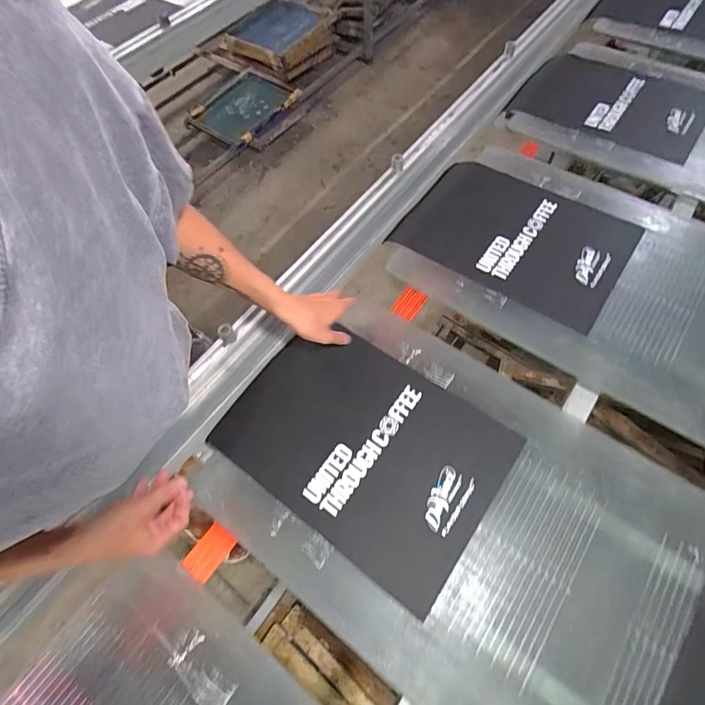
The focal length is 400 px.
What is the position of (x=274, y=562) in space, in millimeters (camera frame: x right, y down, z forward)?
(-110, 295, 566)

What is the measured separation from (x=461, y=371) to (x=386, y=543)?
29.2 cm

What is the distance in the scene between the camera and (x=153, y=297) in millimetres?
335

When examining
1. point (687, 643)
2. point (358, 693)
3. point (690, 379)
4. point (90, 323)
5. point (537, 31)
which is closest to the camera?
point (90, 323)

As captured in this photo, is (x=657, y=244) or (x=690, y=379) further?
(x=657, y=244)

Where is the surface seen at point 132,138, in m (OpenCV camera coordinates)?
(-0.149, -0.146, 0.274)

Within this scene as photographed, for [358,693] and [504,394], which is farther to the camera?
[358,693]

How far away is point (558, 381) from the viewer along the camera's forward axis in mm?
1096

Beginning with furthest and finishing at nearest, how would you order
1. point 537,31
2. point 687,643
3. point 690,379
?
1. point 537,31
2. point 690,379
3. point 687,643

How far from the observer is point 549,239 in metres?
0.80

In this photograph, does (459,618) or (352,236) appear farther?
(352,236)

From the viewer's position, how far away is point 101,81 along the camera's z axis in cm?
23.6

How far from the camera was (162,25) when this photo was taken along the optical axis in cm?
121.4

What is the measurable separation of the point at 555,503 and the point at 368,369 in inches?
13.52

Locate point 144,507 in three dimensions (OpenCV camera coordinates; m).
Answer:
(-0.246, 0.184, 0.478)

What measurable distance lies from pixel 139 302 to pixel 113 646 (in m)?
0.50

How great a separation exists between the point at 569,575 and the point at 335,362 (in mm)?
458

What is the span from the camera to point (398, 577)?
547 mm

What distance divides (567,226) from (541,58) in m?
0.72

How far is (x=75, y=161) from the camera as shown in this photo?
0.23 metres

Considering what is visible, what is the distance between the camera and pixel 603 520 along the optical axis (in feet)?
1.86

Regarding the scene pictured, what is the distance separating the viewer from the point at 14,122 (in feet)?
0.64

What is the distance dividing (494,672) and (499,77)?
4.160 ft
